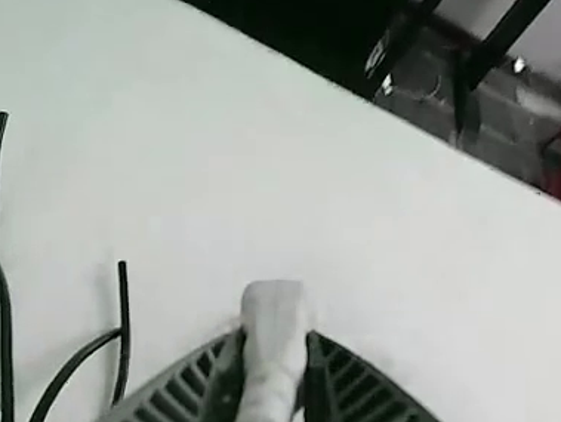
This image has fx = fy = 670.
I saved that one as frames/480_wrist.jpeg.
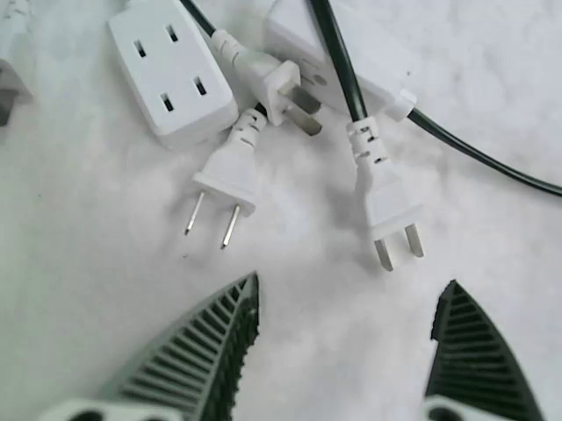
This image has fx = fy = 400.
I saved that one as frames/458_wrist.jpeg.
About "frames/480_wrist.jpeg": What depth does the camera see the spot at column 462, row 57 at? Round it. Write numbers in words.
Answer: seventy-seven inches
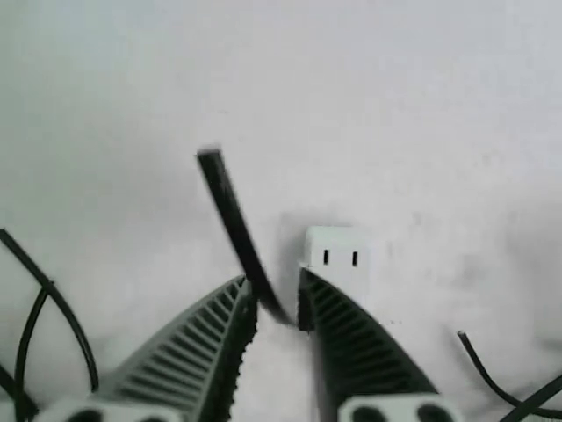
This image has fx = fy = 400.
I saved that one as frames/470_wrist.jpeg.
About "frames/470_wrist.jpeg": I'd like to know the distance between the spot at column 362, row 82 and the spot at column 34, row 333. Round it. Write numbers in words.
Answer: eight inches
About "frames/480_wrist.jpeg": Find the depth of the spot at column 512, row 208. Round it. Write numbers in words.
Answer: eighteen inches
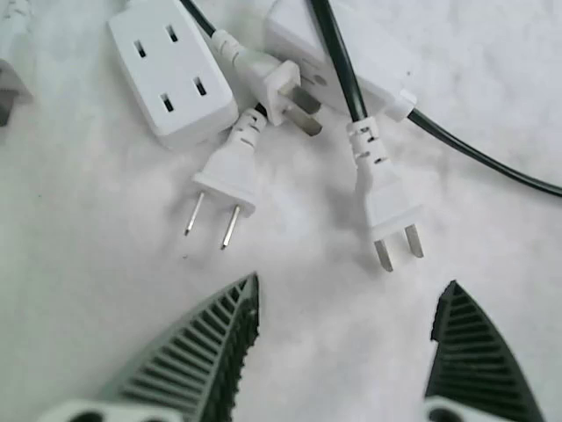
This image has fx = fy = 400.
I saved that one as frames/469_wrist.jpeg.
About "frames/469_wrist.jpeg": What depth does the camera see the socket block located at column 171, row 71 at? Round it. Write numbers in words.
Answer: six inches
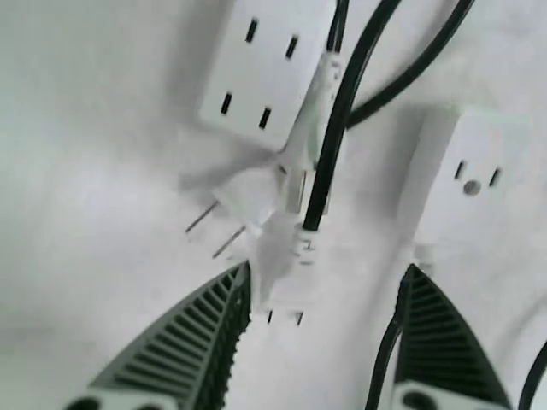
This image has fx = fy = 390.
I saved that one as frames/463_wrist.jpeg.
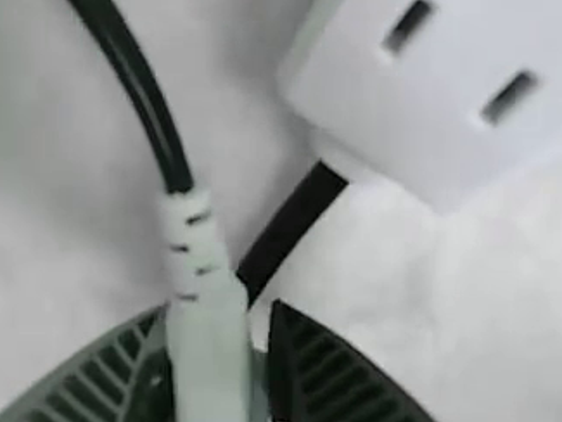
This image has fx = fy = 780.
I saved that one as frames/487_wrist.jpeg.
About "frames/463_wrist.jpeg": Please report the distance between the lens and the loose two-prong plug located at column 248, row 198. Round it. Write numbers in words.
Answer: five inches
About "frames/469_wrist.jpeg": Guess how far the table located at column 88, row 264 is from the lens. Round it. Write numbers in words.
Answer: six inches
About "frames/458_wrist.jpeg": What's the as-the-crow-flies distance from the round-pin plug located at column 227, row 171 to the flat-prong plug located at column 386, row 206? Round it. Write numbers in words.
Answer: two inches
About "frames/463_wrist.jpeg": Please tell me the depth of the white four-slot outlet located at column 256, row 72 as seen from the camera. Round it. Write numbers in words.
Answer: five inches
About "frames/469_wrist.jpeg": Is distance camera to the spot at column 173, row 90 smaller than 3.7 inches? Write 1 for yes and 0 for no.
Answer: 0
